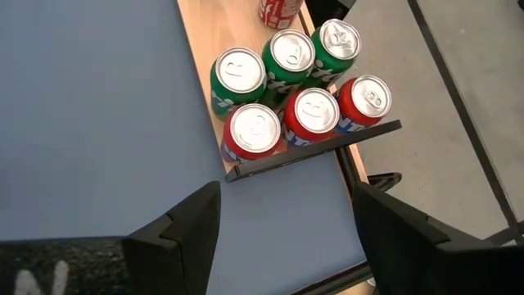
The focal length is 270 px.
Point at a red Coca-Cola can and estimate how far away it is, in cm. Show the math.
Position in the image: (251, 125)
Endpoints: (224, 131), (279, 135)
Size in the image = √((279 − 224)² + (135 − 131)²) = 55 px
Actual size ≈ 6.0 cm
Distance = focal length × actual size ÷ size in the image = 270 × 6.0 ÷ 55 = 29.5 cm
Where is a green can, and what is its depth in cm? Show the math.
Position in the image: (237, 69)
Endpoints: (210, 83), (265, 83)
Size in the image = 265 − 210 = 55 px
Actual size ≈ 6.3 cm
Distance = focal length × actual size ÷ size in the image = 270 × 6.3 ÷ 55 = 30.9 cm
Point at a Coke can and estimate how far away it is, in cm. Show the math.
Position in the image: (363, 95)
Endpoints: (339, 104), (391, 103)
Size in the image = √((391 − 339)² + (104 − 103)²) = 52 px
Actual size ≈ 6.4 cm
Distance = focal length × actual size ÷ size in the image = 270 × 6.4 ÷ 52 = 33.2 cm
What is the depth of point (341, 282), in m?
0.422
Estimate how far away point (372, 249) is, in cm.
8.9
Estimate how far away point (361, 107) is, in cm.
31.8
